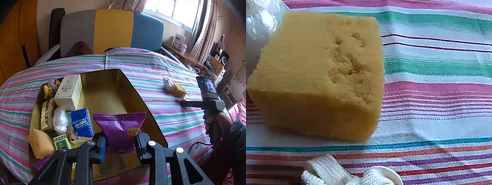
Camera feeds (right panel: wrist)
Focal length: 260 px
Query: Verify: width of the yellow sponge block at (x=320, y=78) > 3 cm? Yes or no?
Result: Yes
